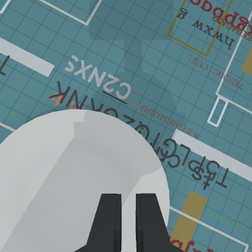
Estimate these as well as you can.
How long would a straight line from the plate @ (64,182) to the surface at (47,230) be? Use a full sentence. A straight line from the plate @ (64,182) to the surface at (47,230) would be 40 millimeters long.
The plate @ (64,182) is how far from the camera? Use a full sentence. Relative to the camera, the plate @ (64,182) sits at a depth of 238 millimeters.
Range to the surface at (132,180)? Use a full sentence. The camera sees the surface at (132,180) at a depth of 243 millimeters.
how far is the surface at (104,144) from the surface at (42,83) in real life
Use a full sentence. The straight-line distance between the surface at (42,83) and the surface at (104,144) is 80 millimeters.
What's the range from the camera to the surface at (184,54)? Use a full sentence. The camera is separated from the surface at (184,54) by 275 millimeters.
What's the range from the camera to the surface at (104,144)? Use a full sentence. From the viewpoint of this photo, the surface at (104,144) is 243 millimeters away.
